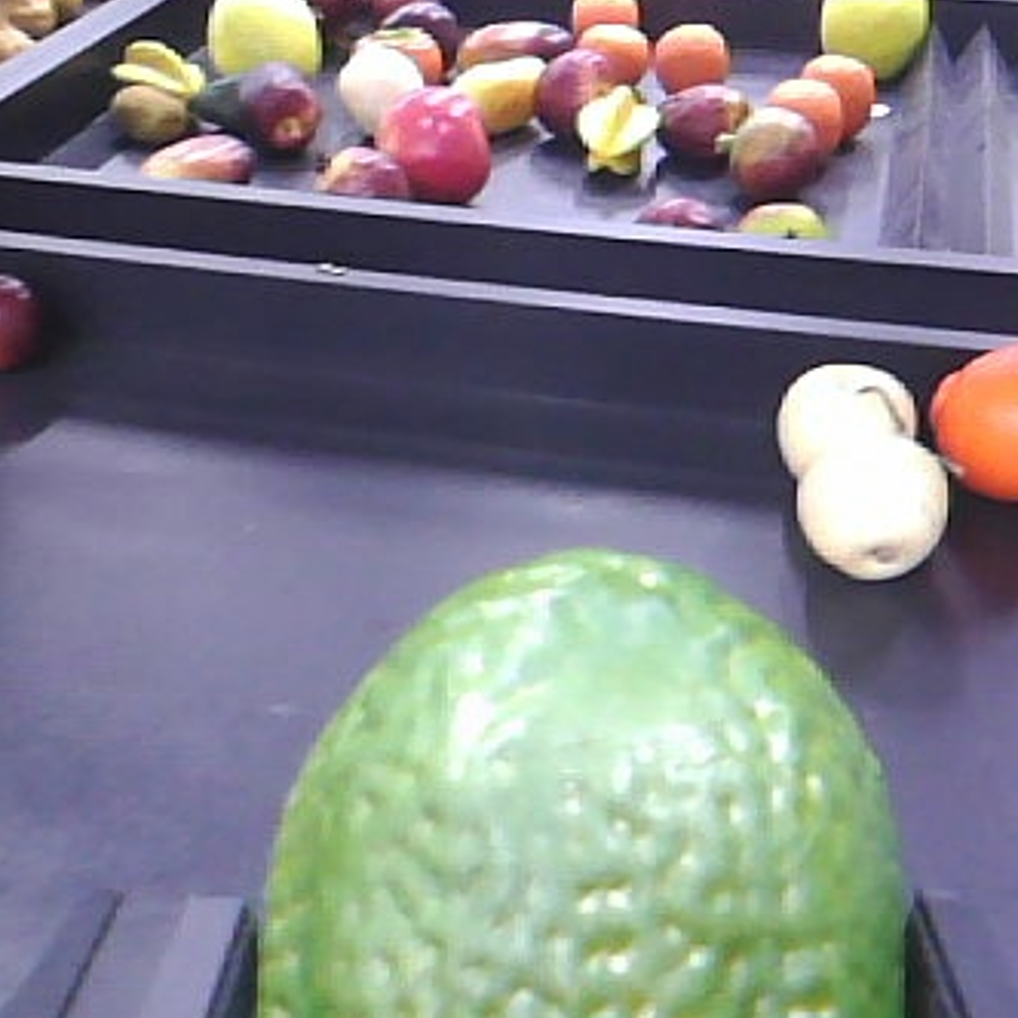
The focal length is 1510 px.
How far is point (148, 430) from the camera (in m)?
1.011
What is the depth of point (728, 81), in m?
1.602
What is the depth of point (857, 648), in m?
0.820
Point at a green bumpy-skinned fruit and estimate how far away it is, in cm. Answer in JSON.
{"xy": [577, 964], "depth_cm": 10.3}
